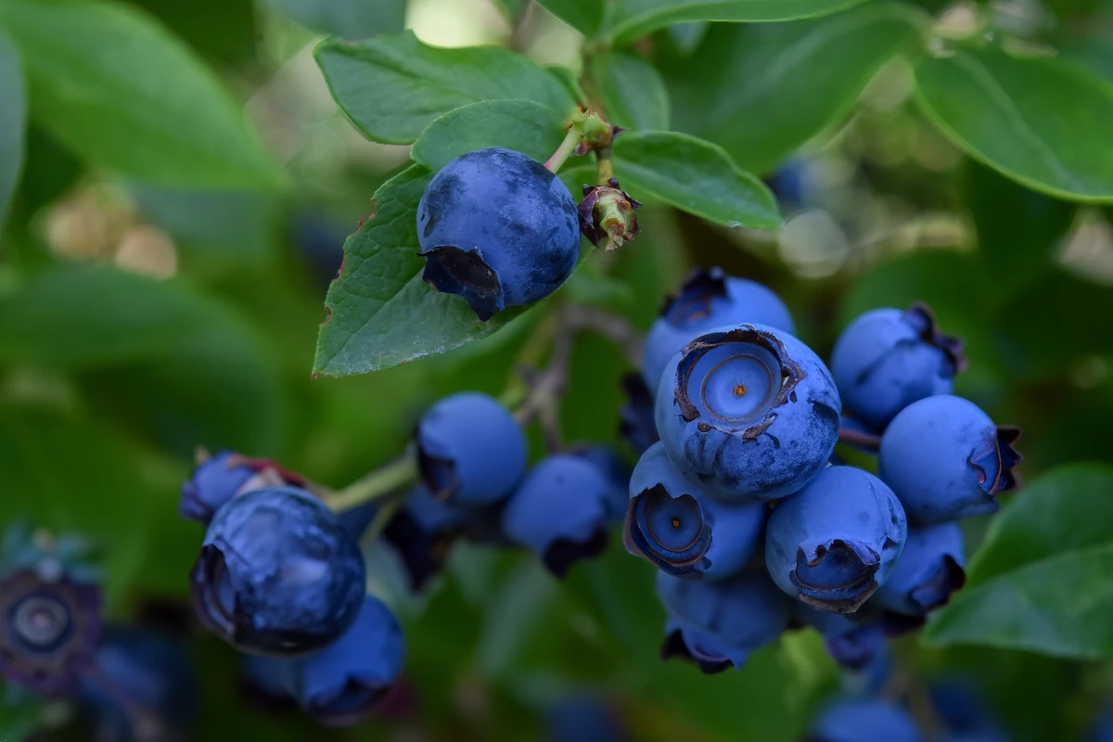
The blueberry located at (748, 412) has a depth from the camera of 14 cm.
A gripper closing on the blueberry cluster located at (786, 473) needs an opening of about 3 cm.
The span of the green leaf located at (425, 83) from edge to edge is 1 cm.
